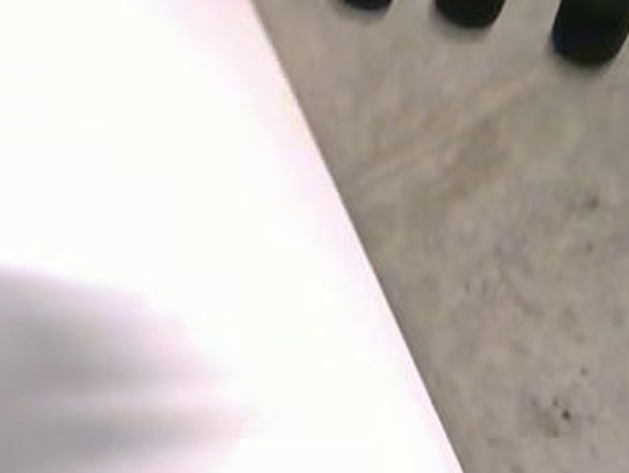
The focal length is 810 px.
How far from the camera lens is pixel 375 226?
1.999ft

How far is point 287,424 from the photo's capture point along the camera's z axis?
1.280 feet

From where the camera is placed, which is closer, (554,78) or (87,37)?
(87,37)

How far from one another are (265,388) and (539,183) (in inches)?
10.38

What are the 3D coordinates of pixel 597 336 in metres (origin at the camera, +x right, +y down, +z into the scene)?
(0.176, 0.064, 0.524)

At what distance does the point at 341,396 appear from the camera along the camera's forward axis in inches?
17.83

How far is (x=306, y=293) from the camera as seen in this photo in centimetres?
48.1

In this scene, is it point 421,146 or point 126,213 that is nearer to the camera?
point 126,213

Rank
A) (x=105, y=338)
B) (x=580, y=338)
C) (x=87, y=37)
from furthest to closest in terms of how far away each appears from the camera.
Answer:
1. (x=580, y=338)
2. (x=87, y=37)
3. (x=105, y=338)

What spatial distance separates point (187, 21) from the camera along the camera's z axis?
546 millimetres

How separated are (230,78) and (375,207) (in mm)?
145

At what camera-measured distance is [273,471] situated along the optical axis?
14.15 inches

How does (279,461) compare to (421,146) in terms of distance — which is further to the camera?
(421,146)

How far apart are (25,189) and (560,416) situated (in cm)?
37.0

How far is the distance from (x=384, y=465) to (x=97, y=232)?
21.7cm

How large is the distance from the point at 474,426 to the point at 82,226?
328 millimetres

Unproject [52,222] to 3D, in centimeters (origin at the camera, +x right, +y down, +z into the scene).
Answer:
(-10.7, -0.6, 32.1)

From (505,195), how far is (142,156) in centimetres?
26.9

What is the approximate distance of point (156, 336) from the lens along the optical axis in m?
0.34

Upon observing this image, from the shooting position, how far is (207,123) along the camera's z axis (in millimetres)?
489

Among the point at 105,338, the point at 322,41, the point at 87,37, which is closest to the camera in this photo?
the point at 105,338

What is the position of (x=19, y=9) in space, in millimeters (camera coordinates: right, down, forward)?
(-141, -109, 378)

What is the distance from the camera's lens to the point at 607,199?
20.99 inches
